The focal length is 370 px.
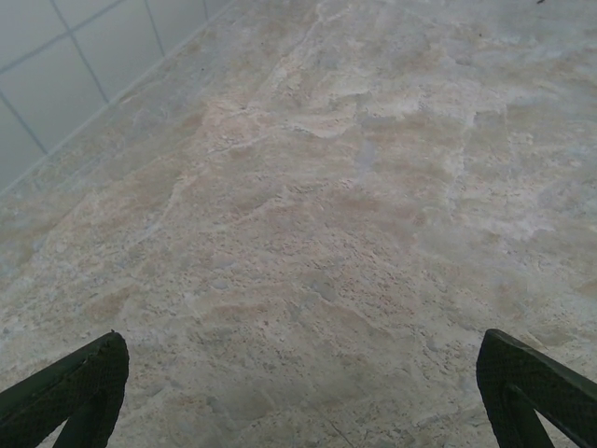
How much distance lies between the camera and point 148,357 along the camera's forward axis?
144mm

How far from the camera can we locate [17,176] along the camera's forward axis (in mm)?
263

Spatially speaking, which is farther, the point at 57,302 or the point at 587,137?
the point at 587,137

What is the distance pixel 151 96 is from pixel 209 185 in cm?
10.4

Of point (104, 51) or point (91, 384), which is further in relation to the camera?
point (104, 51)

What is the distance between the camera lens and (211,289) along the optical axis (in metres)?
0.161

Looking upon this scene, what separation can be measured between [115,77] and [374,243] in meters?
0.282

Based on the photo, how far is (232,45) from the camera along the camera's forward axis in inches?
11.56

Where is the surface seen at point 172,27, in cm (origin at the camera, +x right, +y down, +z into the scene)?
(-12.5, -19.7, 36.1)

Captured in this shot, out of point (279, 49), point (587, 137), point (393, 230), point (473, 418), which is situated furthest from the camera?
point (279, 49)

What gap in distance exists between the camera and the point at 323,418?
0.420 feet

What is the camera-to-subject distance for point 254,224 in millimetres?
182

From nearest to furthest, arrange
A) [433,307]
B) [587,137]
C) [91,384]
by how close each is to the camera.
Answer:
[91,384]
[433,307]
[587,137]

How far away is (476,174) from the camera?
195mm

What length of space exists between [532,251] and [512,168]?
0.054 meters

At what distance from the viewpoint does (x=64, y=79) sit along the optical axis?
0.279 m

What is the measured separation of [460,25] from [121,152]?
277mm

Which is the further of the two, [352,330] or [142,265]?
[142,265]

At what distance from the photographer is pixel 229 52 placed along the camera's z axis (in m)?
0.286

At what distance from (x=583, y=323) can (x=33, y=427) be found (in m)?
0.179

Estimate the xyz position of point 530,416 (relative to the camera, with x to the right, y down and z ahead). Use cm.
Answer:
(5.3, 4.3, 8.2)

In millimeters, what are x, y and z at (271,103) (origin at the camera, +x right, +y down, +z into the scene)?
(-17, -81, 243)
